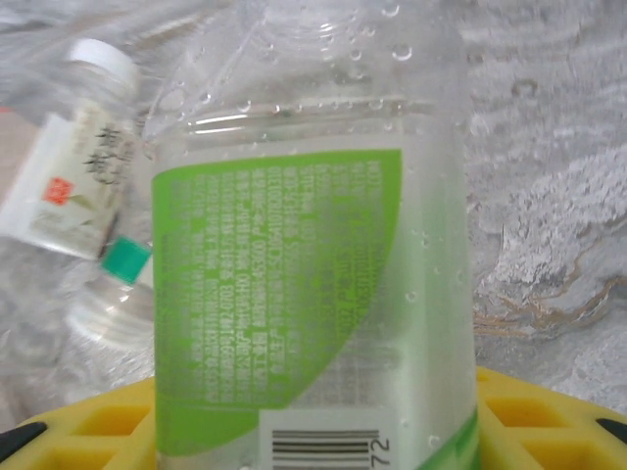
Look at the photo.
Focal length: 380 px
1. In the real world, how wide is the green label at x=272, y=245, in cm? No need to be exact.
3 cm
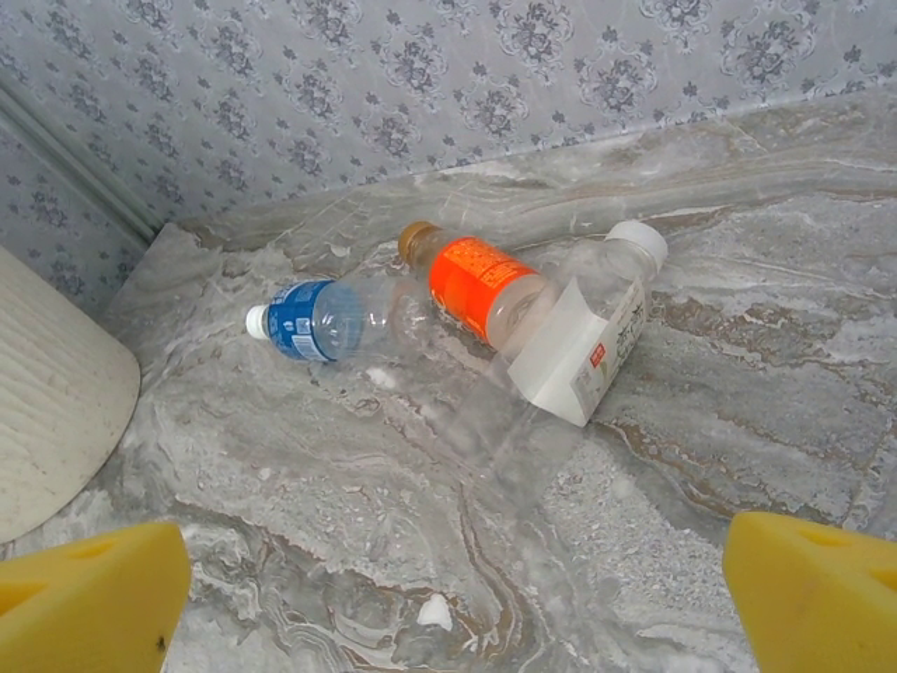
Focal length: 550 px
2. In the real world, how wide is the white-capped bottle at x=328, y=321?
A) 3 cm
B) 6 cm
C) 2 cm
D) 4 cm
B) 6 cm
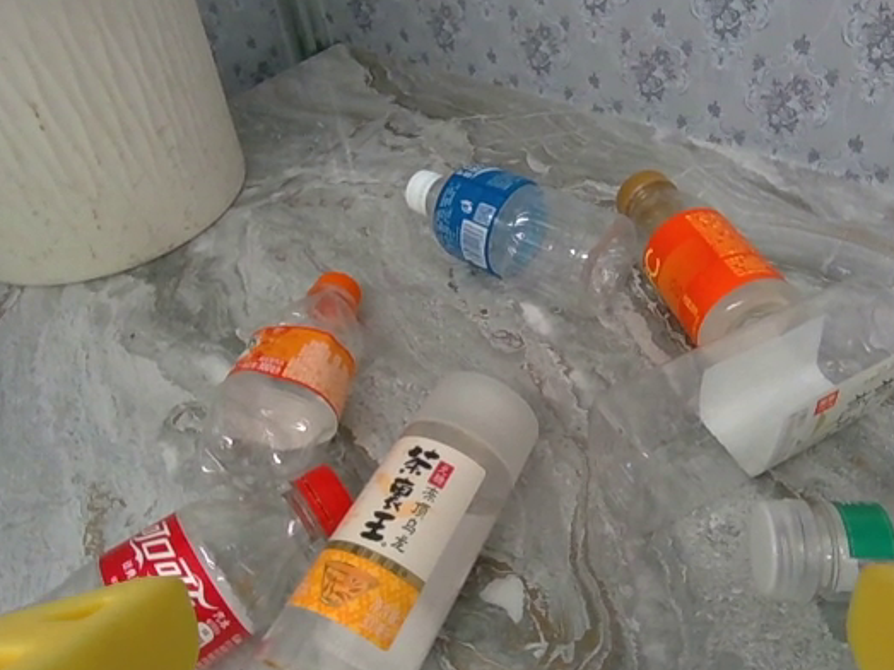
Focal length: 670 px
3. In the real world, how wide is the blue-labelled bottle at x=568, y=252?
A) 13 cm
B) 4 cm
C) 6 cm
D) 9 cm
C) 6 cm
